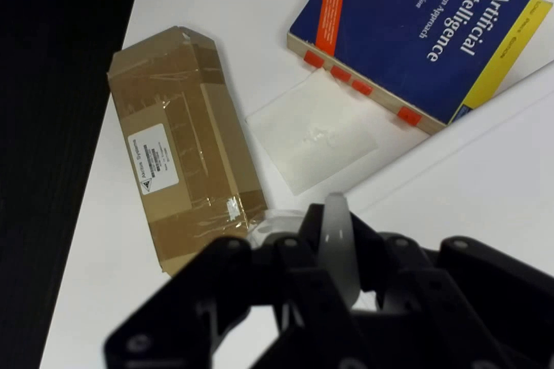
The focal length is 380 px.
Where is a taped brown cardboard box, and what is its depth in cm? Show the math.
Location: (190, 157)
Edge pixels: (132, 163), (241, 130)
Size in pixels = √((241 - 132)² + (163 - 130)²) = 114 px
True size ≈ 13.9 cm
Depth = focal length × true size / size in pixels = 380 × 13.9 / 114 = 46.3 cm
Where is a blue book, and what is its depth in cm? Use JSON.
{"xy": [424, 53], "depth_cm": 43.8}
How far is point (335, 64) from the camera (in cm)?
45.5
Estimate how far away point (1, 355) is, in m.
1.327
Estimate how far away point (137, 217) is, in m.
0.497
